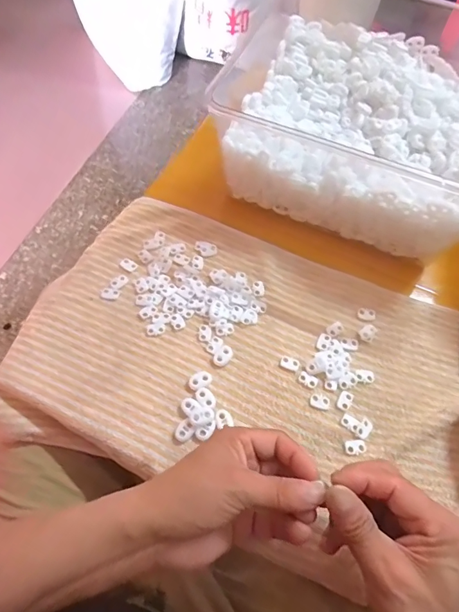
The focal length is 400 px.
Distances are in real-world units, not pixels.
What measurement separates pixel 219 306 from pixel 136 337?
0.296 ft

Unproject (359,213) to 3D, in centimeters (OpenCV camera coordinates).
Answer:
(13.5, -9.7, 42.0)

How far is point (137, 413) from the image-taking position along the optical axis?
374 millimetres

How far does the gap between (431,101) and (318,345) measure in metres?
0.32

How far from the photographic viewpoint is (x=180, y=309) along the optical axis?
42.5 cm

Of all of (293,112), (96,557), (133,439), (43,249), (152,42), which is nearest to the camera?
(96,557)

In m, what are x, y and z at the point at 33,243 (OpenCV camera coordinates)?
(-0.518, -0.165, 1.064)

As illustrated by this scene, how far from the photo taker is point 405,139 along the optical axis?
1.487 feet

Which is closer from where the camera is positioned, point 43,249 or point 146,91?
point 43,249

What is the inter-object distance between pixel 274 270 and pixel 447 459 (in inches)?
9.80

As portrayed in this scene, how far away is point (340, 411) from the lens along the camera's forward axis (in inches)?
15.16

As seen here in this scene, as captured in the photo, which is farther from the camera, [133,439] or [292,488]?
[133,439]

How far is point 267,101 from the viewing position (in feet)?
1.56

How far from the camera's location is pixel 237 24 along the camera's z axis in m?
1.31

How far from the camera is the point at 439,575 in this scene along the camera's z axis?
0.802 ft

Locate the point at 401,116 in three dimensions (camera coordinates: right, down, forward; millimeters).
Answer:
(195, -214, 456)

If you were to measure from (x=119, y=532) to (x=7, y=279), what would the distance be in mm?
914

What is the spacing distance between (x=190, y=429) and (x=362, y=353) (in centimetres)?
19.0

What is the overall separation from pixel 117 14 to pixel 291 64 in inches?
42.15

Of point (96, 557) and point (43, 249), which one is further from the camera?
point (43, 249)

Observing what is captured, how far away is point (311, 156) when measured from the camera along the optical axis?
0.43 meters

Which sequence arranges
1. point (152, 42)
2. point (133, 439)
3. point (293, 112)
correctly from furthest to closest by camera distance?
point (152, 42), point (293, 112), point (133, 439)

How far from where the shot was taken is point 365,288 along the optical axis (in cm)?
44.1
